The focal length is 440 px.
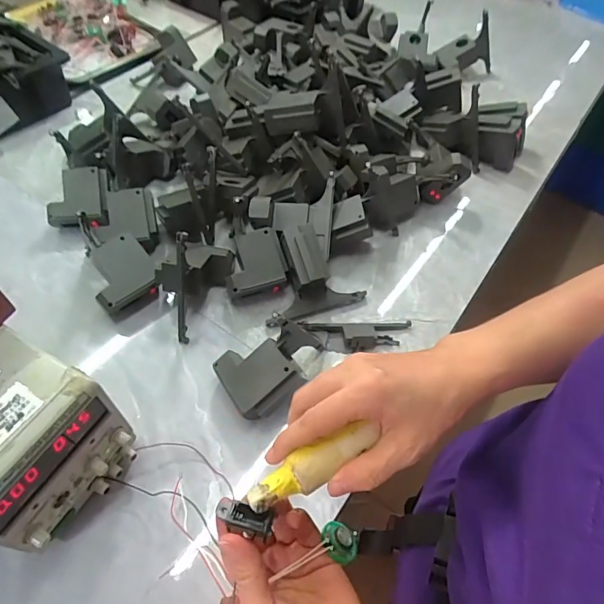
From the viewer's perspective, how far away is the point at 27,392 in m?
0.338

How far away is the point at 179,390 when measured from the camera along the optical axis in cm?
50.7

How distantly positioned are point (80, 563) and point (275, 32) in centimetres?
92.8

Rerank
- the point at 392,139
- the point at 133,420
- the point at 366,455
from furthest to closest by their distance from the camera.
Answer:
the point at 392,139
the point at 133,420
the point at 366,455

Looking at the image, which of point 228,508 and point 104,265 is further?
point 104,265

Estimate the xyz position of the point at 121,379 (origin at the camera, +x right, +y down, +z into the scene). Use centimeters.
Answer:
(-21.0, 9.0, 50.9)

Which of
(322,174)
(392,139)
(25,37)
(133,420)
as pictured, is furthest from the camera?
(25,37)

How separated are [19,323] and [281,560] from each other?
1.448 ft

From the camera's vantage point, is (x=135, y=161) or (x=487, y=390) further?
(x=135, y=161)

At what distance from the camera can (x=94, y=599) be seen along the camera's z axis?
0.388 meters

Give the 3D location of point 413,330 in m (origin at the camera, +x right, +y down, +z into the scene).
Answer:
(0.144, 0.037, 0.565)

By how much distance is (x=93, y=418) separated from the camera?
0.372m

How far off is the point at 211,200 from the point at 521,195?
0.504 meters

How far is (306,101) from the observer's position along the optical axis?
63.8 centimetres

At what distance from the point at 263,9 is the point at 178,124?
45.8 centimetres

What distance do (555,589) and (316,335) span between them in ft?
1.259

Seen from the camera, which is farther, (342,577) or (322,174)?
(322,174)

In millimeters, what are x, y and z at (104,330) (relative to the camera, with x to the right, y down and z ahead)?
(-252, 36, 557)

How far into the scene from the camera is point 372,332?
21.80 inches

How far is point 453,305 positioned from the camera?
59.1cm

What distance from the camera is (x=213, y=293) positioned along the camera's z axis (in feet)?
1.949

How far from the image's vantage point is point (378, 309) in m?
0.580

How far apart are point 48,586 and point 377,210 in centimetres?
55.6
